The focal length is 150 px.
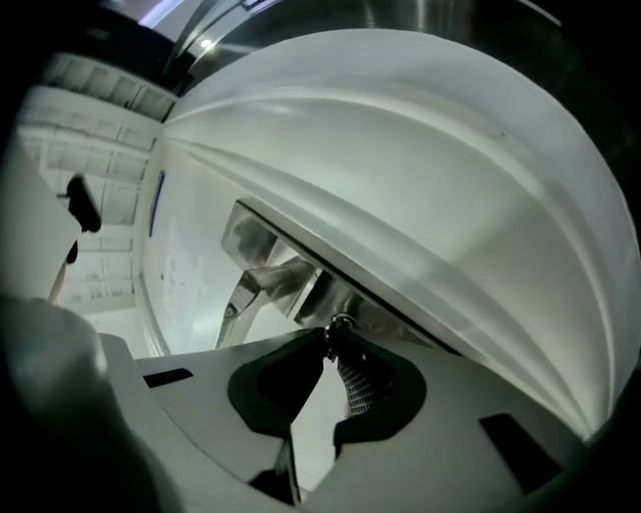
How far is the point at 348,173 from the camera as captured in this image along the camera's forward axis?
0.289ft

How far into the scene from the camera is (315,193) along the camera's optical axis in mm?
102

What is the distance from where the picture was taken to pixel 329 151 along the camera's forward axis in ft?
0.29

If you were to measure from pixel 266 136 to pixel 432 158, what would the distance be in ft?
0.43

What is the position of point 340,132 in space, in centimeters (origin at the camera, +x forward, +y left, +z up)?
(8.2, -1.1, 7.9)

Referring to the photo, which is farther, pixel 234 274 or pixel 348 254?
pixel 234 274

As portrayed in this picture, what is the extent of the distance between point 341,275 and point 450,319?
0.09 m

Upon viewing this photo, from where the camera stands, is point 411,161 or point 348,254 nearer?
point 411,161

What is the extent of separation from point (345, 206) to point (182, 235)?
366 mm

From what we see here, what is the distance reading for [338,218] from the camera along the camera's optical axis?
3.89 inches

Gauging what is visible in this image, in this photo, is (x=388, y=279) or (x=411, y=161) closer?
(x=411, y=161)

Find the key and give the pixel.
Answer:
[339,325]

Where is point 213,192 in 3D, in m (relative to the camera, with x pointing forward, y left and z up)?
(0.207, 0.181, 0.103)

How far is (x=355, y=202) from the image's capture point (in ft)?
0.30

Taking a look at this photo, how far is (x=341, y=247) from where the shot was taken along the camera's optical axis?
10.2 cm

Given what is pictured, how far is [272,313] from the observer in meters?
0.17

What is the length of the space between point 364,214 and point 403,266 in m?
0.04

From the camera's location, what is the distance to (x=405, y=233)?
0.08 meters
